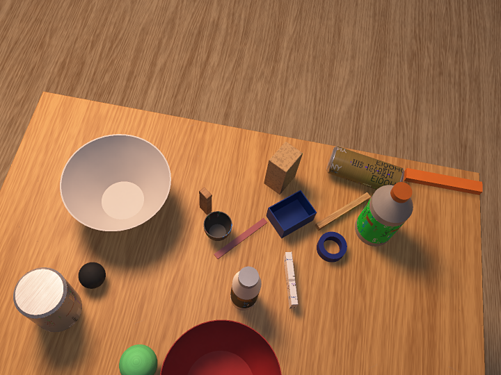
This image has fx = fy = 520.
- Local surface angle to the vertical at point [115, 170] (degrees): 35
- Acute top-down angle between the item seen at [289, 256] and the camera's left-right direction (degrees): 85
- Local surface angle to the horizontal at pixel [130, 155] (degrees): 57
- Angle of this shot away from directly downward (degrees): 26
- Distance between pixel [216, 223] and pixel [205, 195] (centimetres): 7.2
